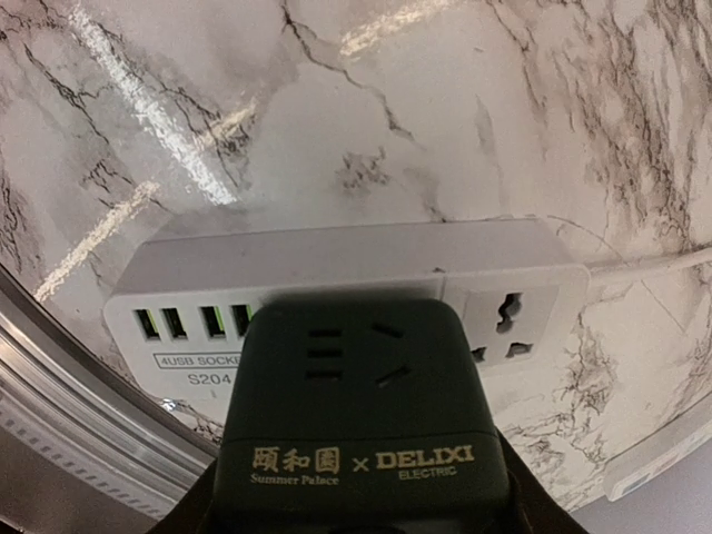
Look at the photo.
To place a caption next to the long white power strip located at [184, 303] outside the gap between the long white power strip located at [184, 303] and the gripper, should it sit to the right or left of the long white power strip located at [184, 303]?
left
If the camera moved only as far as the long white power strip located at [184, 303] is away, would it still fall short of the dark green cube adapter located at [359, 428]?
no
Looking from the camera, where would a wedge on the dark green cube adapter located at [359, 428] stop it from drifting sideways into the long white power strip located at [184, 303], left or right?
left
